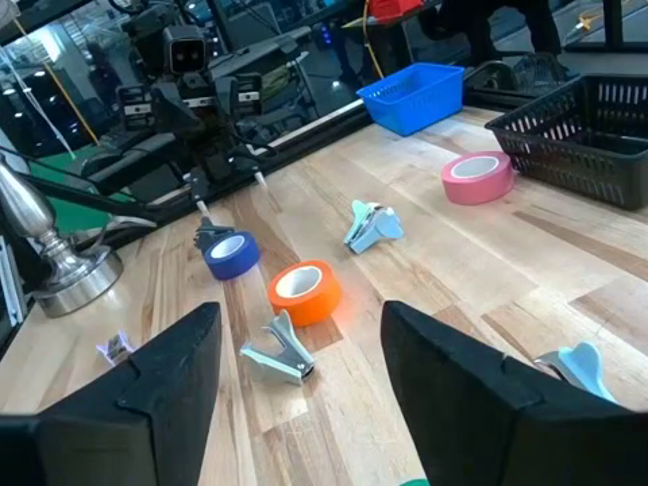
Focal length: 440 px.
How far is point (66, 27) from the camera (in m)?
3.135
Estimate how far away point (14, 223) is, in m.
0.583
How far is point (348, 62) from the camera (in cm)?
357.4
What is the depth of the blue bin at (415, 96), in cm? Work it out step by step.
Actual size ≈ 14.2 cm
Edge pixels: (372, 117), (462, 75)
Size in pixels = √((462 - 372)² + (117 - 75)²) = 99 px
Depth = focal length × actual size / size in pixels = 440 × 14.2 / 99 = 63.1 cm
